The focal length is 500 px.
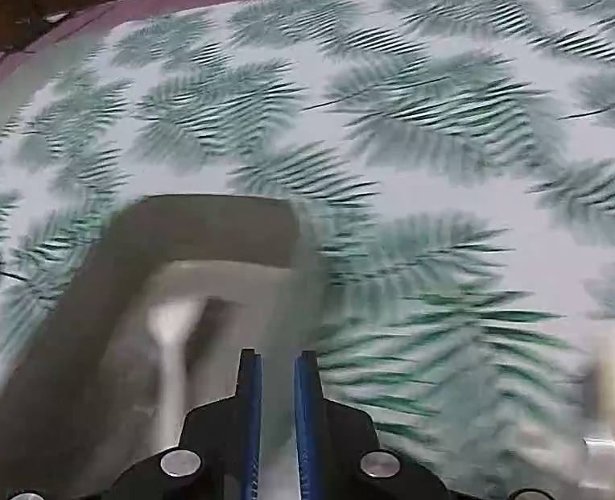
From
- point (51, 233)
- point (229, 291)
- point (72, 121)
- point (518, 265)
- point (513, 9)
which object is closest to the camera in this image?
point (518, 265)

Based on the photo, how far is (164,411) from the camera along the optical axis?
0.771ft

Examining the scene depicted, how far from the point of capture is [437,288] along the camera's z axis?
250 millimetres

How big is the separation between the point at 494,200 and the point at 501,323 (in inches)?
3.40

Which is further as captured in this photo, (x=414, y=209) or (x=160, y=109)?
(x=160, y=109)

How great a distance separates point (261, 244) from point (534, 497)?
0.706 feet

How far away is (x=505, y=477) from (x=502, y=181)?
181mm

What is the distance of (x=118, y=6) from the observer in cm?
138.0

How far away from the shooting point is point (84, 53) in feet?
2.342

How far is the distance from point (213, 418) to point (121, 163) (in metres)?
0.375

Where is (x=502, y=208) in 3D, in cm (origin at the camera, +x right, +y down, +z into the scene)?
(11.5, -2.4, 27.6)

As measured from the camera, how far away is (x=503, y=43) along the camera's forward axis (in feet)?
1.346

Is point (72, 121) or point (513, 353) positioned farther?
point (72, 121)

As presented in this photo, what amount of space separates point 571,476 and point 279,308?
14.3 cm

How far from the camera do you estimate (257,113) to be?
41.5cm

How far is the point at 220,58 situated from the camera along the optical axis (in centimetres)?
52.6

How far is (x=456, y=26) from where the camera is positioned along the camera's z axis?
450 millimetres

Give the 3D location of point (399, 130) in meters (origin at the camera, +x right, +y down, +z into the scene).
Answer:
(0.068, -0.087, 0.351)

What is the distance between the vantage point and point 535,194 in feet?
0.909

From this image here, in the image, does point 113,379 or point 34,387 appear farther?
point 113,379

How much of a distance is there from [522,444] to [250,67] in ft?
1.423

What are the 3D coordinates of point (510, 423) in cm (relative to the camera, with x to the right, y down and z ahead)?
(8.9, 7.4, 19.3)

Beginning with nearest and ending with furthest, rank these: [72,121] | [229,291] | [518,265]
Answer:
[518,265], [229,291], [72,121]
